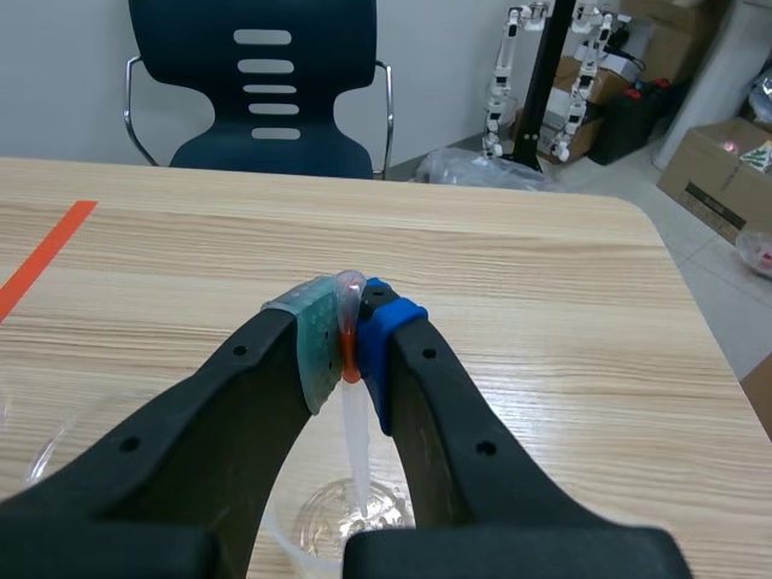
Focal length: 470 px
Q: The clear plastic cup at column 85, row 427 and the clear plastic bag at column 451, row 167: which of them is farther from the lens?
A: Farther: the clear plastic bag
